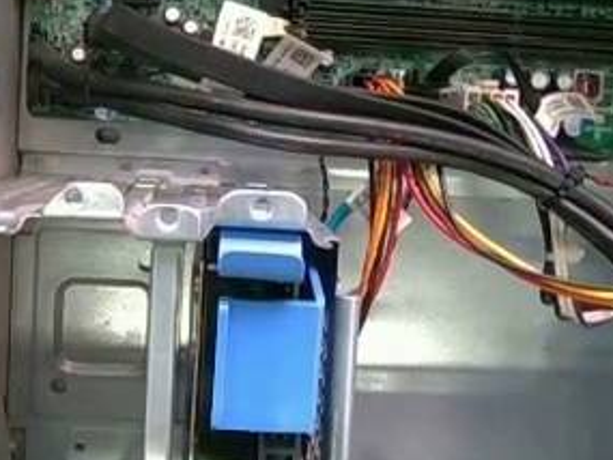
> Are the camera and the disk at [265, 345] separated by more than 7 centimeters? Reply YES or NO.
YES
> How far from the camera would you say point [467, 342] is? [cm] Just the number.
33.7
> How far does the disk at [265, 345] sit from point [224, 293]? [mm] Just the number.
13
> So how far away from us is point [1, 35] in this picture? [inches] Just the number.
10.3
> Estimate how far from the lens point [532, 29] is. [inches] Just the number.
11.9
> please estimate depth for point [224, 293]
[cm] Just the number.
16.8
